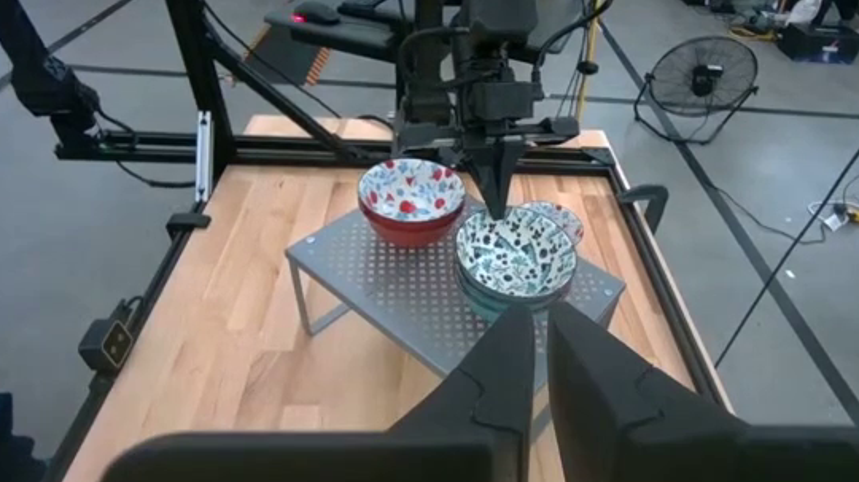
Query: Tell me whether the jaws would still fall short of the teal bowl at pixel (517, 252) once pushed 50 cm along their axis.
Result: no
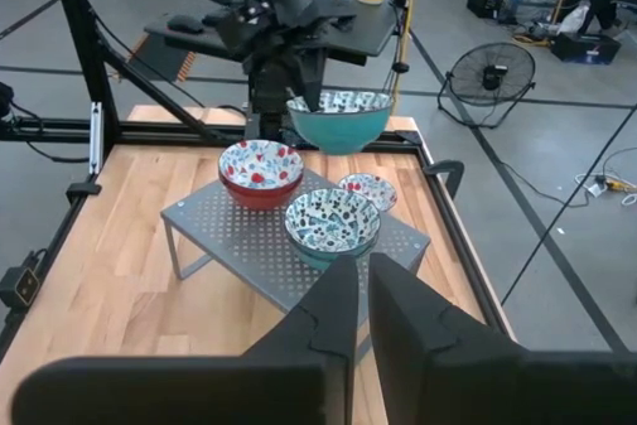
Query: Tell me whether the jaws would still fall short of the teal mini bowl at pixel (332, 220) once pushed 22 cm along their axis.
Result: yes
